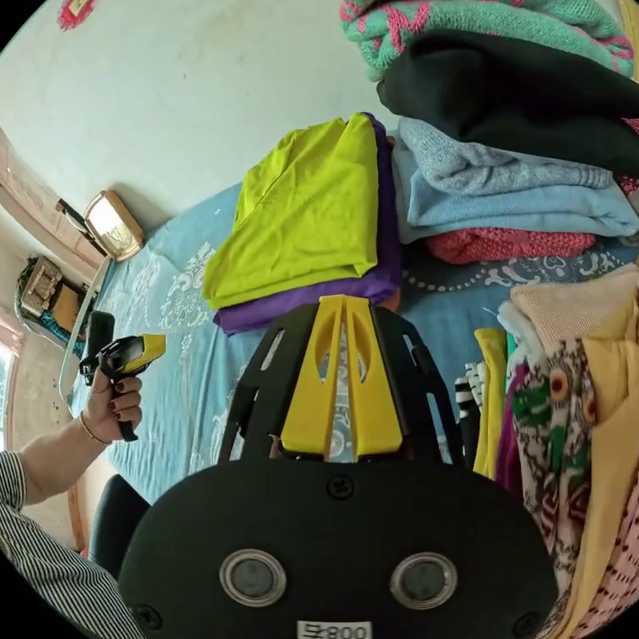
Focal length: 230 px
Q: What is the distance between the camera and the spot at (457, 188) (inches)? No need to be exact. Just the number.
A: 9
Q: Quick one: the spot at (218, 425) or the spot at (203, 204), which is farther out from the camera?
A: spot at (203, 204)
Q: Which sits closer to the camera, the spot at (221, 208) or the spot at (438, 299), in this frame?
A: spot at (438, 299)
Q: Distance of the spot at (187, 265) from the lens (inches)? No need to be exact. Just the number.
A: 30
